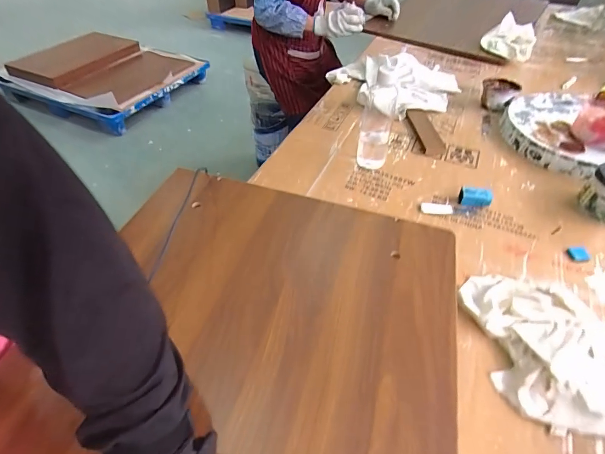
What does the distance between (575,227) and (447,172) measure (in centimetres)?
21.7

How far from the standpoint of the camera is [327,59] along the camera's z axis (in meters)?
1.41

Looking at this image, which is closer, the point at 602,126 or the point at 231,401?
the point at 231,401

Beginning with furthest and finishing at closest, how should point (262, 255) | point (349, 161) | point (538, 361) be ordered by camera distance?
point (349, 161) > point (262, 255) > point (538, 361)

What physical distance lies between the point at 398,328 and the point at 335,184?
300 mm

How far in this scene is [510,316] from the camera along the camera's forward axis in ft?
1.50

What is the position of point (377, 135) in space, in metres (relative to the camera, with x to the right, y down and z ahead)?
(0.141, -0.174, 0.677)

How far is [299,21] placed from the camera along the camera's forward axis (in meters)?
1.13

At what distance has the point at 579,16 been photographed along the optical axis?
1.19 meters

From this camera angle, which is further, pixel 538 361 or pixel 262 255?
pixel 262 255

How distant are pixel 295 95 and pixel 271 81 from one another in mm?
116

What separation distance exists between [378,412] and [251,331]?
6.58 inches

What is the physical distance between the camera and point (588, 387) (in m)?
0.39

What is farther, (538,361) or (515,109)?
(515,109)

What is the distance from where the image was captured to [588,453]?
377 millimetres

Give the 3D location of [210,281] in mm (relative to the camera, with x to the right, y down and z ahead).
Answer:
(-129, 76, 483)

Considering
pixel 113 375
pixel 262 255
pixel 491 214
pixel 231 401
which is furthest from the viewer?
pixel 491 214

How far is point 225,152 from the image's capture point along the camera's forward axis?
2178 millimetres

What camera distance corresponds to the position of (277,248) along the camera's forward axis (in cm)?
52.5

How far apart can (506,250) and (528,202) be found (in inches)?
5.00

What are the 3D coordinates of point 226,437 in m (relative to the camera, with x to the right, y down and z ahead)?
(-0.077, 0.212, 0.350)

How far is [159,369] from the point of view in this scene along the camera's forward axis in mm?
247

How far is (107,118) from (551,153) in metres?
2.09
